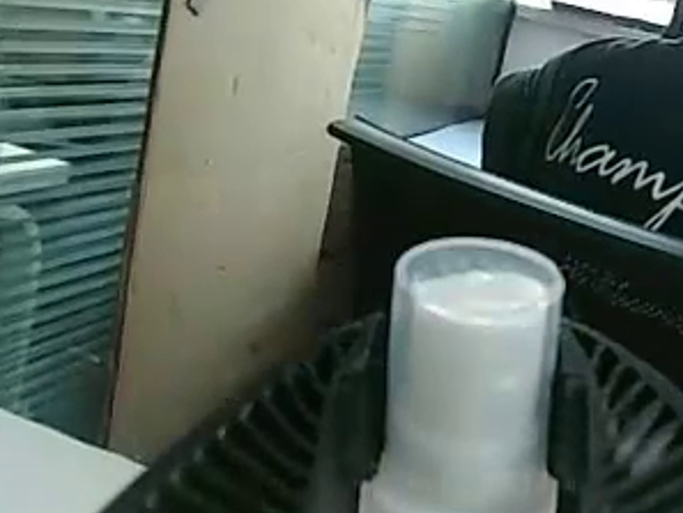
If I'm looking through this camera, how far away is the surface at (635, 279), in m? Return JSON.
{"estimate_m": 0.634}
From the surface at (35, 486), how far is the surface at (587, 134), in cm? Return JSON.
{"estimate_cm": 47.3}
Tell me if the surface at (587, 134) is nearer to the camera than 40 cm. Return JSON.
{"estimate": false}
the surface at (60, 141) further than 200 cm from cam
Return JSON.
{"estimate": false}
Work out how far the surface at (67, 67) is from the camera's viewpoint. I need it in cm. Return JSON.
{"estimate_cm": 103.6}
